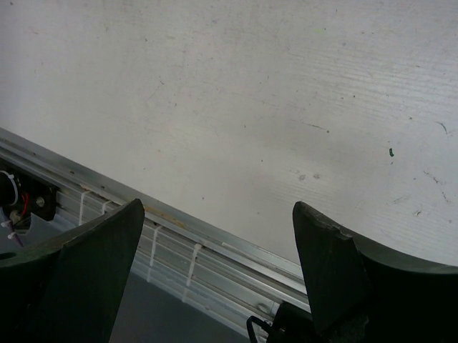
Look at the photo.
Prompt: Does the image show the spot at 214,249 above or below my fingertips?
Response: below

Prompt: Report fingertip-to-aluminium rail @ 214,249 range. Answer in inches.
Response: 10

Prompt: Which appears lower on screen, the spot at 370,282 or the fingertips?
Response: the spot at 370,282

